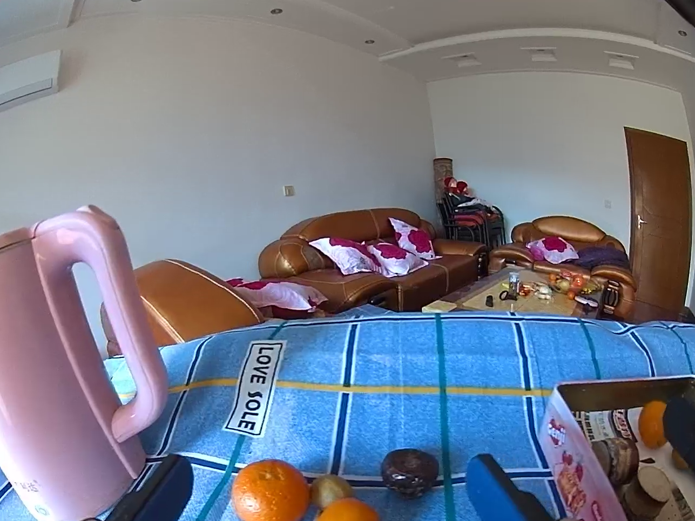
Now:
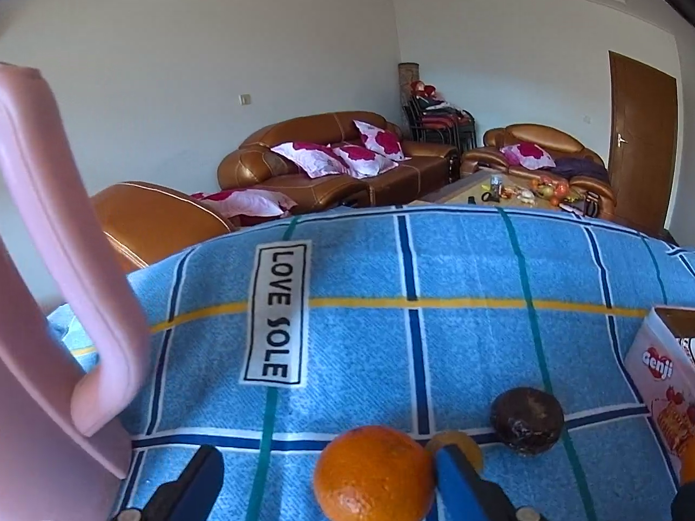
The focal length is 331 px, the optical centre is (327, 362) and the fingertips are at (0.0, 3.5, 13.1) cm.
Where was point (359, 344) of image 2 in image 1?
[302, 413]
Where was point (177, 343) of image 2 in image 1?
[188, 400]
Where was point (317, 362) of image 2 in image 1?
[273, 422]
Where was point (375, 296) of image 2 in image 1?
[321, 382]
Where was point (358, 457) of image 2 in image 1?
[257, 477]
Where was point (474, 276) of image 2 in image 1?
[398, 369]
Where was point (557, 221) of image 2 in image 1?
[489, 320]
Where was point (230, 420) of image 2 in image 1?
[211, 450]
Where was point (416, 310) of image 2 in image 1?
[347, 393]
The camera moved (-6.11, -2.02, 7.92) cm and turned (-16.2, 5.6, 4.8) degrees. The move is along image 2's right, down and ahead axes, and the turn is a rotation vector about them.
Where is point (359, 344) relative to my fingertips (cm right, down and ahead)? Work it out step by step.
Same point in image 1: (302, 413)
Lens distortion: small
Corrected for the turn = (302, 413) rotated by (16.2, -5.6, -4.8) degrees = (270, 322)
Parallax in x = 270 - 359 = -89 px
Pixels from centre = 270 - 327 = -57 px
Depth = (focal length × move right - pixels from centre × move ahead) / parallax = (331 × (-6.11) - (-57) × 7.92) / (-89) = (-2022.41 - (-451.44)) / (-89) = -1570.97 / (-89) = 17.7 cm
Right of the camera = (x - centre x) × depth / focal length = (359 - 327) × 17.7 / 331 = 1.7 cm
Down from the camera = (y - centre y) × depth / focal length = (344 - 362) × 17.7 / 331 = -1.0 cm
From the fingertips = (right, down, depth) - fingertips = (1.7, -1.0, 17.7) - (0.0, 3.5, 13.1) = (1.7, -4.5, 4.6) cm
Between the fingers? no
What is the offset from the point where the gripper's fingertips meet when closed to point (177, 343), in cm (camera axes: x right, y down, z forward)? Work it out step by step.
Same point in image 1: (188, 400)
Lens distortion: too large to triangulate
Depth ≈ 19.2 cm
Right of the camera ≈ -9.4 cm
Down from the camera ≈ -1.2 cm
From the fingertips = (right, down, depth) - fingertips = (-9.4, -1.2, 19.2) - (0.0, 3.5, 13.1) = (-9.4, -4.7, 6.1) cm
Between the fingers? no
